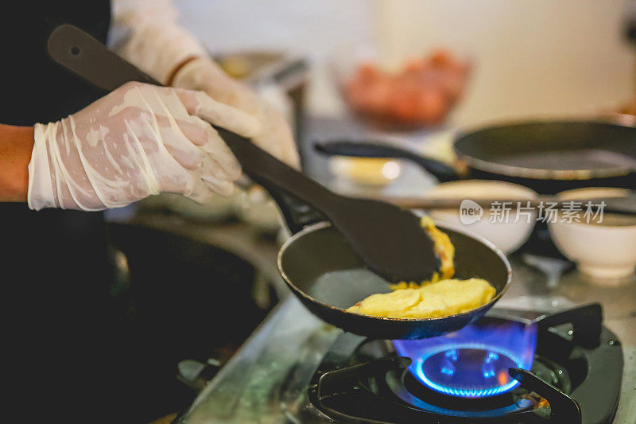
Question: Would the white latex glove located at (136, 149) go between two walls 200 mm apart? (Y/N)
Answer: Y

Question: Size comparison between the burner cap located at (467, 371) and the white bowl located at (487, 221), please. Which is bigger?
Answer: white bowl

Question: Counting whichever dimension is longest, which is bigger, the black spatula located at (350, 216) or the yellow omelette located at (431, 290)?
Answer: black spatula

